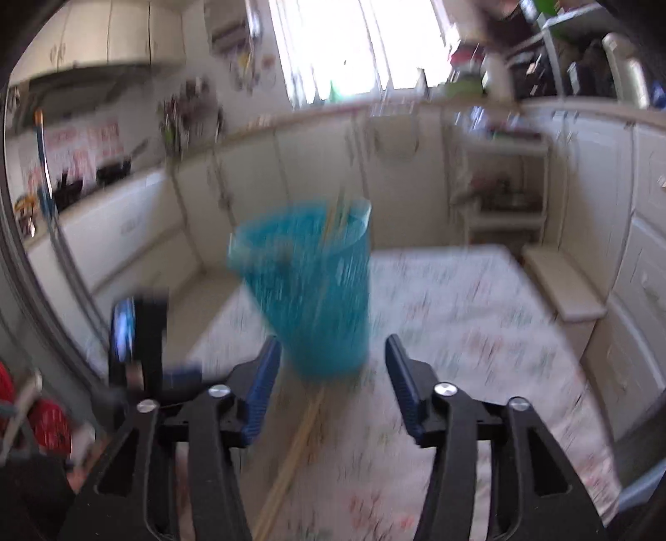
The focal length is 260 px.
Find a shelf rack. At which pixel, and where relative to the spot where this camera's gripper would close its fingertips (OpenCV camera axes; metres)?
(499,199), offset (0.571, -0.308, 0.587)

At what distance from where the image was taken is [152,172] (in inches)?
41.60

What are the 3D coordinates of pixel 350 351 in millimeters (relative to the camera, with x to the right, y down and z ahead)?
(18, 75, 256)

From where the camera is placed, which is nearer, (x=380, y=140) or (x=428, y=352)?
(x=428, y=352)

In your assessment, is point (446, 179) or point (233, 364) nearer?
point (233, 364)

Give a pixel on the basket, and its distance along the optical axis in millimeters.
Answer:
[307, 292], 199 millimeters

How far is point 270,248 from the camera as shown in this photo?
0.28 metres

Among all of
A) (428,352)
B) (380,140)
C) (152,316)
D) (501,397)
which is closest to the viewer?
(152,316)

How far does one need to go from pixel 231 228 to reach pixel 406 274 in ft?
3.89

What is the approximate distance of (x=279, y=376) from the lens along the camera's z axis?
0.28m

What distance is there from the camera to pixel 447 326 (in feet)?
0.95

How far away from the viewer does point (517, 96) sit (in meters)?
0.71

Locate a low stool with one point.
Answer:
(561, 288)

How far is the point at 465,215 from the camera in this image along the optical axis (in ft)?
2.61

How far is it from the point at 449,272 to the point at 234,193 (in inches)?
45.78

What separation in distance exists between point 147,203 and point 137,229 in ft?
0.51

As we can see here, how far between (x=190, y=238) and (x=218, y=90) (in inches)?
43.26

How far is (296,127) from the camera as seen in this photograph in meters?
0.97

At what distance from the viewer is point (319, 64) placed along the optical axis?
120.9cm

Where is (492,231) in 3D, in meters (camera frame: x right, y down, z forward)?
(0.634, -0.188, 0.866)
